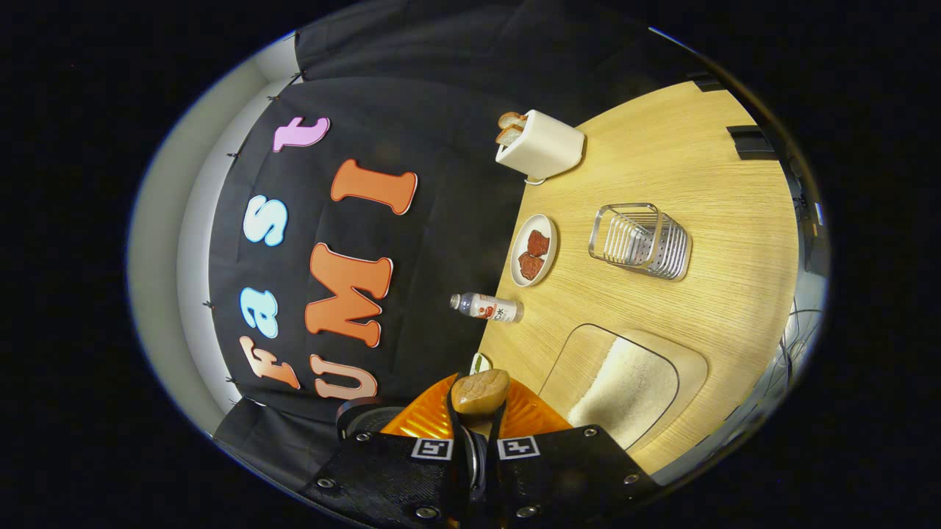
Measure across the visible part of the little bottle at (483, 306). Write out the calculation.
Actual size ~ 19.4 cm
Edges: (450, 300), (521, 314)
Size in pixels = sqrt((521 - 450)**2 + (314 - 300)**2) = 72 px
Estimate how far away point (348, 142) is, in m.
0.661
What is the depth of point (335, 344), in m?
0.764
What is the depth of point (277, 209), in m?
0.634
